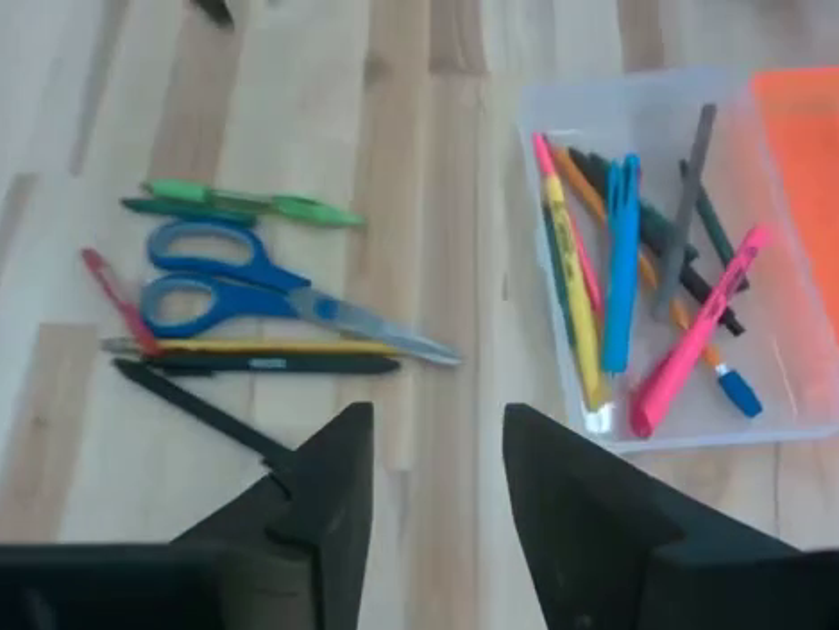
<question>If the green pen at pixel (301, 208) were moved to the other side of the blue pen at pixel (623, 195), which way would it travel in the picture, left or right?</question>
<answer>Right.</answer>
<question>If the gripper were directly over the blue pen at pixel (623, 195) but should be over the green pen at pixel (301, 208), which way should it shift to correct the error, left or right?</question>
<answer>Left.</answer>
